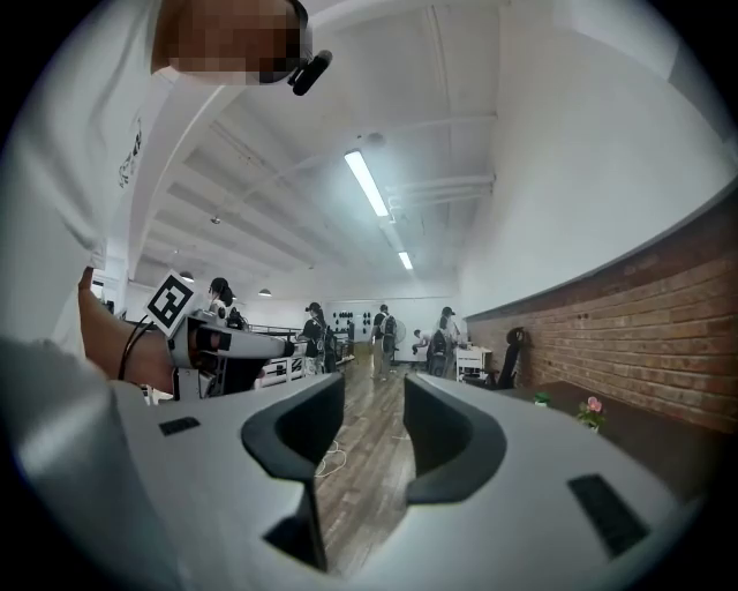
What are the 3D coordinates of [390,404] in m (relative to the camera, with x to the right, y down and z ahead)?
(0.230, 1.776, 2.353)

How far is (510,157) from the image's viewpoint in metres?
1.10

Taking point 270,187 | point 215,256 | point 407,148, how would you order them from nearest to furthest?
point 407,148, point 270,187, point 215,256

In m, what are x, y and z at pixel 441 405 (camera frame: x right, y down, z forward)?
(0.031, 0.055, 0.069)

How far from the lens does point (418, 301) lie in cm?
514.8

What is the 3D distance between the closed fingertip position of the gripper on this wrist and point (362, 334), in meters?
5.21

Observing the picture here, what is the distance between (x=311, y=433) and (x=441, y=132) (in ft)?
7.67

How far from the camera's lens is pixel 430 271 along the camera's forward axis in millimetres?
5263

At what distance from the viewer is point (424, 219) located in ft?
10.00

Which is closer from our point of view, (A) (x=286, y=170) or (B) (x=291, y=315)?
(A) (x=286, y=170)

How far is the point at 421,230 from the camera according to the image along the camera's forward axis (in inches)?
119.09

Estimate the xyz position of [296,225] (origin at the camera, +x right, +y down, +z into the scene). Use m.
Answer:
(-1.758, -1.407, 3.578)

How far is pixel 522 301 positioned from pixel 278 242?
4938 millimetres

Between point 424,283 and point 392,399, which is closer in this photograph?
point 392,399

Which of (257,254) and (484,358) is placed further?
(257,254)

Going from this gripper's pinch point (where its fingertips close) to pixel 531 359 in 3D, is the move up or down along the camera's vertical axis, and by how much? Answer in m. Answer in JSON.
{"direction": "down", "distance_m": 0.646}

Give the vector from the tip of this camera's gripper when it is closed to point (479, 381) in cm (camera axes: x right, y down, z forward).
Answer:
(104.1, 87.6, 134.9)

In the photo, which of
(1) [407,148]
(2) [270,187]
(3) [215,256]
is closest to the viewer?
(1) [407,148]

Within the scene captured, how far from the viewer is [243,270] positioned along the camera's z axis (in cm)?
518.8

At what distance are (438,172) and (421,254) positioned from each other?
261.9 cm

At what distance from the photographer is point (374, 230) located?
3.74m

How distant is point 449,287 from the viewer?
16.660 feet

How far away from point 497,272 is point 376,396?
8.704ft

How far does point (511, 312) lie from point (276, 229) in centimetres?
464.6

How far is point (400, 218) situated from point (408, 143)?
1.12m

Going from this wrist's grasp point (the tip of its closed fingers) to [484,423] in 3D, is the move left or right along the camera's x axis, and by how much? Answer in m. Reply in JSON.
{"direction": "right", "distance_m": 0.048}

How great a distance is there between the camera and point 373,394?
279.1 centimetres
